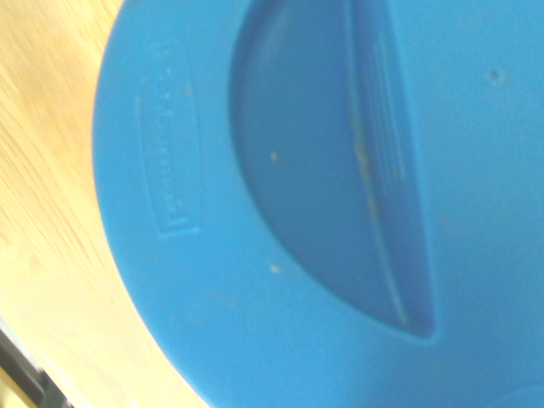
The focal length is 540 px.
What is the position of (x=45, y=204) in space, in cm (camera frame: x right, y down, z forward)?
(-15.8, 0.0, 38.2)

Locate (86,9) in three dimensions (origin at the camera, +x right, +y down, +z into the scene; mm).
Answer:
(-112, -118, 330)

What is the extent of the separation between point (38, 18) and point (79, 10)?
0.081 feet

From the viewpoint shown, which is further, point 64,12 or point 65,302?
point 65,302

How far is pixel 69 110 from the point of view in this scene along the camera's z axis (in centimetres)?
35.5

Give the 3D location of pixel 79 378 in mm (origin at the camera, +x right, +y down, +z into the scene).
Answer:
(-156, 142, 446)

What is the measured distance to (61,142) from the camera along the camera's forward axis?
1.191 feet

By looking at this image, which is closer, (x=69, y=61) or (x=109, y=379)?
(x=69, y=61)

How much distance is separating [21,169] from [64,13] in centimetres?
10.9

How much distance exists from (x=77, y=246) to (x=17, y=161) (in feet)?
0.24

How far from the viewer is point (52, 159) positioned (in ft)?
1.21

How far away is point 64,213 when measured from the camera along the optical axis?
0.39 metres

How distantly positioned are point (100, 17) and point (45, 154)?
9.9 cm

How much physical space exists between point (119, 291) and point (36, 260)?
0.06 metres

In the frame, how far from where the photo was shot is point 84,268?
15.97 inches

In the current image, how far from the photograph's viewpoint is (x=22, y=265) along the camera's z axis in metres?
0.40

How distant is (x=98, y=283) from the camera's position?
41.2 centimetres

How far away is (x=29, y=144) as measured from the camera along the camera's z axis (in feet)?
1.19

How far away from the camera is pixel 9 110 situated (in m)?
0.35
